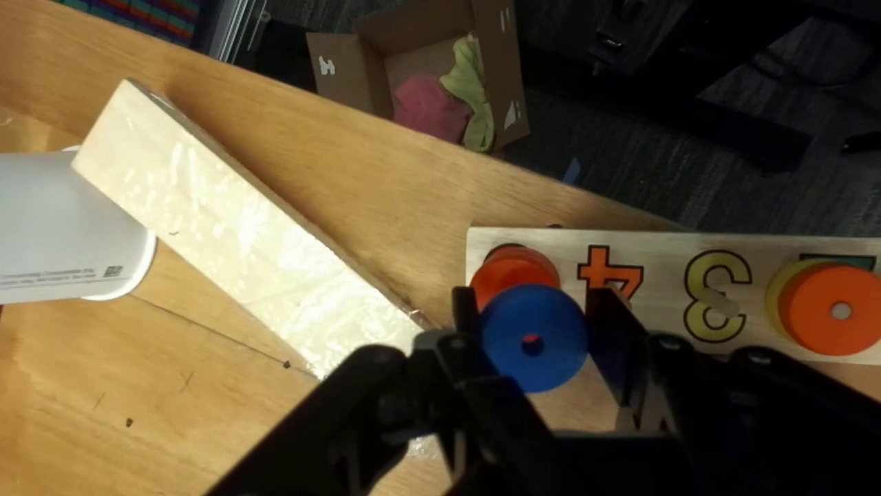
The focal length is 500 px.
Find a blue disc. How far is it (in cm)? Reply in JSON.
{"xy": [533, 326], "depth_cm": 16.0}
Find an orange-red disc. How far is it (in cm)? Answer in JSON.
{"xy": [830, 297], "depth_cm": 19.1}
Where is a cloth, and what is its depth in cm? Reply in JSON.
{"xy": [432, 112], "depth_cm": 106.0}
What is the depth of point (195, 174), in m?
0.242
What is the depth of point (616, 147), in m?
1.045
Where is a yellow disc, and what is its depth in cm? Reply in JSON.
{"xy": [793, 269], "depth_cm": 20.7}
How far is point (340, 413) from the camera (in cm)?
9.9
